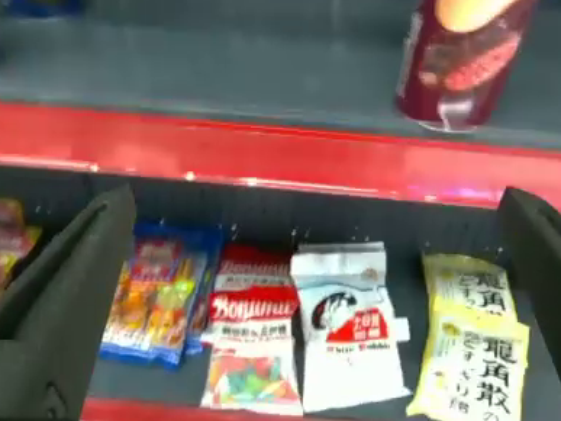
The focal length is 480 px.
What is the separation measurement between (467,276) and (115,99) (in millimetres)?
608

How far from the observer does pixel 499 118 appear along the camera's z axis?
1.036ft

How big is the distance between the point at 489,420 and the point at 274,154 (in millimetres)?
466

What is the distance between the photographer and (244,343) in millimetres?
623

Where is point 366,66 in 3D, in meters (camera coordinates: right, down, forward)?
(0.067, -0.113, 0.380)

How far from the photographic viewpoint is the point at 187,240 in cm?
74.7

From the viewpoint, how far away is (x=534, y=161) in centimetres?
30.4

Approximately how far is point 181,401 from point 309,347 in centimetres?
17.4

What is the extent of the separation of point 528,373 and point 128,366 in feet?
1.76

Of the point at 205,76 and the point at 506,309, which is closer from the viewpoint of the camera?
the point at 205,76

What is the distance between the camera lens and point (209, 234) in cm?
76.4

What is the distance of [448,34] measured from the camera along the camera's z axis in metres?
0.28

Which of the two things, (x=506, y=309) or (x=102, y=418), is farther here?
(x=506, y=309)

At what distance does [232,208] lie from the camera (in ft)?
2.47

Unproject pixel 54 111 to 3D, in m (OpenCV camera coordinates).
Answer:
(-0.148, -0.064, 0.312)

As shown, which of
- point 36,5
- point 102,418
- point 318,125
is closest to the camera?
point 318,125

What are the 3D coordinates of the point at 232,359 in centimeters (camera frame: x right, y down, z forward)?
(-6.2, 19.3, 61.6)

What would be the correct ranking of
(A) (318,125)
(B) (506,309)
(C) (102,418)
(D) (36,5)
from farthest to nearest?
(B) (506,309) → (C) (102,418) → (D) (36,5) → (A) (318,125)

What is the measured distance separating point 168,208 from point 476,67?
0.57 metres

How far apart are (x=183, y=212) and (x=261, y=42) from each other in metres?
0.41

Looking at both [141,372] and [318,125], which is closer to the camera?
[318,125]

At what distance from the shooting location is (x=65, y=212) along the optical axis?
0.79 meters

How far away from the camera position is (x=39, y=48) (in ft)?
1.25
